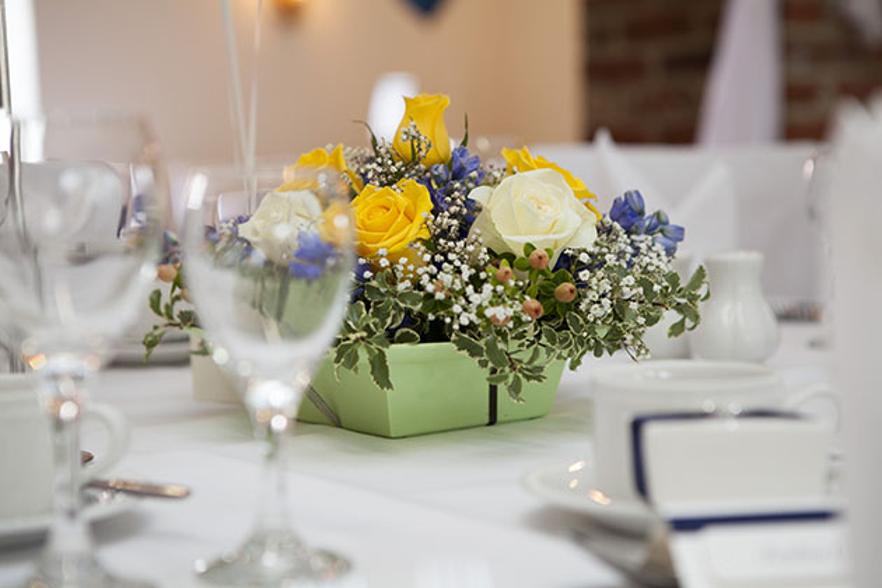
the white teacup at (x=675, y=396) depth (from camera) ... 754 mm
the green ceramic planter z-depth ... 966 mm
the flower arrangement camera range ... 966 mm
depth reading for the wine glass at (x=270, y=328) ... 734 mm
